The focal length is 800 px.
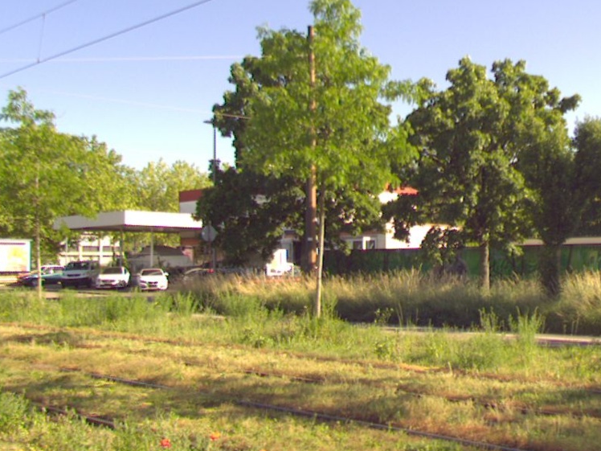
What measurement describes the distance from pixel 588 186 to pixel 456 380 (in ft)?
37.7

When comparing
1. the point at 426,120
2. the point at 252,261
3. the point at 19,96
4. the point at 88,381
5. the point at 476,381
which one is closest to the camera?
the point at 476,381

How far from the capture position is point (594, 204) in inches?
803

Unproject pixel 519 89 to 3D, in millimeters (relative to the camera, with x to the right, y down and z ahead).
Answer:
(8675, -5224, 30930)

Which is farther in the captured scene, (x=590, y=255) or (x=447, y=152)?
(x=590, y=255)

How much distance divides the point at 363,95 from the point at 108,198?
6863 centimetres

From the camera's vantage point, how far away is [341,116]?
14288 millimetres

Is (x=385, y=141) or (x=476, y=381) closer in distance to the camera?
(x=476, y=381)

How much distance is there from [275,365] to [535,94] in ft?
73.2

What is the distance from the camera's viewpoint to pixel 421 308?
22.1m

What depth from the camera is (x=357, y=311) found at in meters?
24.0

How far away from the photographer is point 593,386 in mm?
9367

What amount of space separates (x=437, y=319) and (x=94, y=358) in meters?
10.5

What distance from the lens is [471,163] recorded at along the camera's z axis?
27.6 metres

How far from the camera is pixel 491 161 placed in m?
28.3

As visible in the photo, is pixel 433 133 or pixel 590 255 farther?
pixel 590 255

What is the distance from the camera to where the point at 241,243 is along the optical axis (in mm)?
39045

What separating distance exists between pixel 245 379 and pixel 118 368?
6.68 feet

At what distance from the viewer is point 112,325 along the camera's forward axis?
19350 mm

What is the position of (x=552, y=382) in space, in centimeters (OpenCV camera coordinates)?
(320, 194, 983)

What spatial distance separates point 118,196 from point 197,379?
221ft

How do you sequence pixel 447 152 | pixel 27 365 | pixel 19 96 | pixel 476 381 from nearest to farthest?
pixel 476 381 < pixel 27 365 < pixel 19 96 < pixel 447 152

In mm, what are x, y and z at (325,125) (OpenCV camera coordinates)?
(477, -1766, 14627)
